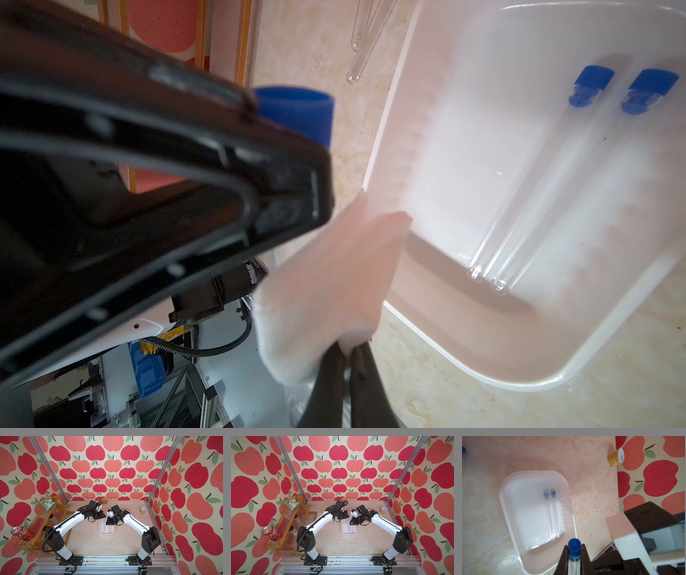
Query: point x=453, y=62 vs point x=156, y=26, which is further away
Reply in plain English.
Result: Point x=156, y=26 is the farther one.
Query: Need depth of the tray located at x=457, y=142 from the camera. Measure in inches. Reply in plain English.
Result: It's roughly 8.2 in from the lens.
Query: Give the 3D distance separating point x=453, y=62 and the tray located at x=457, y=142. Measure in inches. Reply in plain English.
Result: I get 2.5 in.
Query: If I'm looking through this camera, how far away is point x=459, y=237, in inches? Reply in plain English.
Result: Approximately 8.6 in.
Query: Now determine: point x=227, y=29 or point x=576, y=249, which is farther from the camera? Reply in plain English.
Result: Point x=227, y=29, I'd say.
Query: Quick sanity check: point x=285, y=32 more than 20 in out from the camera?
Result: No
